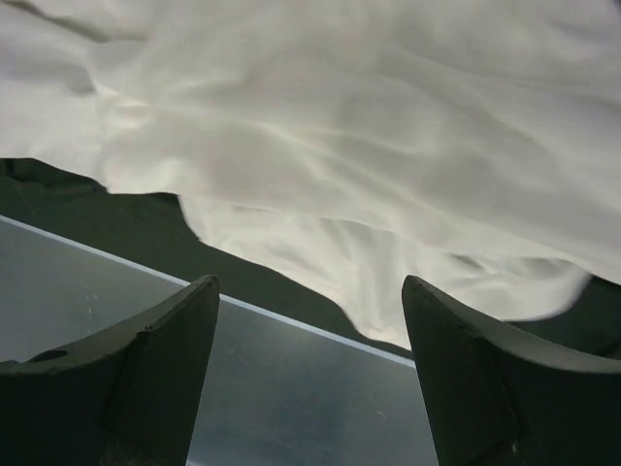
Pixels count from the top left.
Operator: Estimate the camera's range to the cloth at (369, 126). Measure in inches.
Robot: 7in
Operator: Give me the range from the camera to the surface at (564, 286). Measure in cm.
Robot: 20cm
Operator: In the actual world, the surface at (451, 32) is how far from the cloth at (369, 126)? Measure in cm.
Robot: 5cm
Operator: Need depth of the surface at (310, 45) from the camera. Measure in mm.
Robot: 174mm
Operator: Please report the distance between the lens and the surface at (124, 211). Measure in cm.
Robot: 25cm
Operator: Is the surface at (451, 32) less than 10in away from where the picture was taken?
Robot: yes
